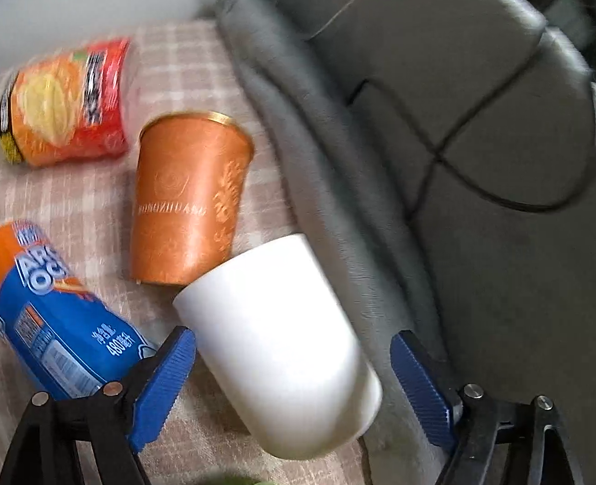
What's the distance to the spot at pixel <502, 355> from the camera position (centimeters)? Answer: Roughly 10.6 centimeters.
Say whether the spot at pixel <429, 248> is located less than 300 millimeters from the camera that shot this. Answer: Yes
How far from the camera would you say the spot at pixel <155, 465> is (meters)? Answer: Somewhere near 0.112 meters.
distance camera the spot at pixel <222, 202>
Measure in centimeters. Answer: 13.0 centimeters, roughly.
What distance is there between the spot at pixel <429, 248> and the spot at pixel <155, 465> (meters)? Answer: roughly 0.208 meters
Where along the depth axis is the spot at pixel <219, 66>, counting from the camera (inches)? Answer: Maybe 9.2 inches.
